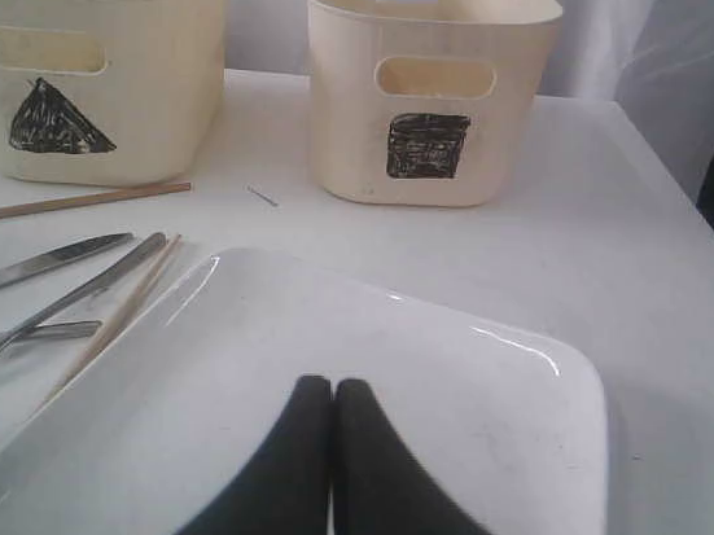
What distance separates the spot at (511,102) from the white square plate at (438,393), in inches? Number only. 8.8
How far off is the white square plate at (438,393) from whoever took this picture, in inches? Number only. 13.7
Can you tell how far the spot at (517,132) is from the camera, in inches? Number only. 18.9
